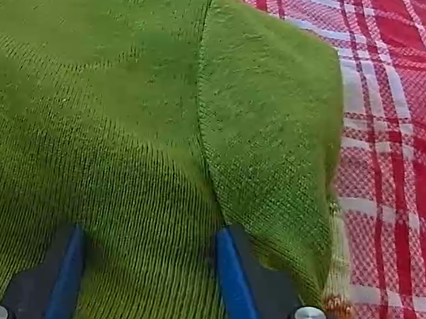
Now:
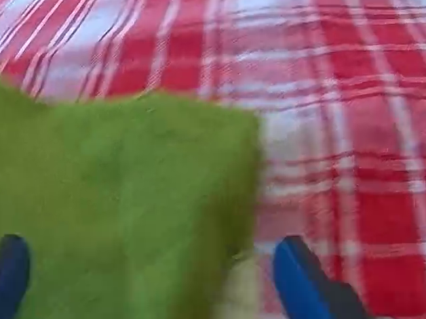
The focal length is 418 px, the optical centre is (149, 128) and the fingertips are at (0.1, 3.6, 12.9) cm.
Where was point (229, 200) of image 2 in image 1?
[328, 136]
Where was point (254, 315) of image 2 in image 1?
[351, 277]
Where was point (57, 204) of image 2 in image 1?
[89, 93]
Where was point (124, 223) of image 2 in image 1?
[197, 136]
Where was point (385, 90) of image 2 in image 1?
out of view
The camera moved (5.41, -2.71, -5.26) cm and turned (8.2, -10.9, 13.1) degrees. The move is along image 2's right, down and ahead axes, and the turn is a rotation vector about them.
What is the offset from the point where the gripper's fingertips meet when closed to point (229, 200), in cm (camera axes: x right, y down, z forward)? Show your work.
Same point in image 1: (328, 136)
Lens distortion: noticeable, but triangulation still works here
With the camera's turn undone = (328, 136) rotated by (-8.2, 10.9, -13.1) degrees = (437, 145)
Parallax in x = 437 − 229 = 208 px
Pixels from centre = 437 − 149 = 288 px
Depth = (focal length × move right − pixels from centre × move ahead) / parallax = (418 × 5.41 − 288 × (-5.26)) / 208 = (2261.38 − (-1514.88)) / 208 = 3776.26 / 208 = 18.2 cm
Right of the camera = (x − centre x) × depth / focal length = (229 − 149) × 18.2 / 418 = 3.5 cm
Down from the camera = (y − centre y) × depth / focal length = (200 − 128) × 18.2 / 418 = 3.1 cm
From the fingertips = (right, down, depth) − fingertips = (3.5, 3.1, 18.2) − (0.1, 3.6, 12.9) = (3.4, -0.5, 5.3) cm
Would the fingertips close on that exact spot? no
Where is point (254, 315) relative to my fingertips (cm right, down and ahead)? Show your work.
Same point in image 1: (351, 277)
Lens distortion: noticeable, but triangulation still works here
With the camera's turn undone = (351, 277) rotated by (-8.2, 10.9, -13.1) degrees = (521, 303)
Parallax in x = 521 − 254 = 267 px
Pixels from centre = 521 − 149 = 372 px
Depth = (focal length × move right − pixels from centre × move ahead) / parallax = (418 × 5.41 − 372 × (-5.26)) / 267 = (2261.38 − (-1956.72)) / 267 = 4218.1 / 267 = 15.8 cm
Right of the camera ≈ 4.4 cm
Down from the camera ≈ 7.8 cm
From the fingertips = (right, down, depth) − fingertips = (4.4, 7.8, 15.8) − (0.1, 3.6, 12.9) = (4.3, 4.2, 2.9) cm
Would the fingertips close on that exact spot? no
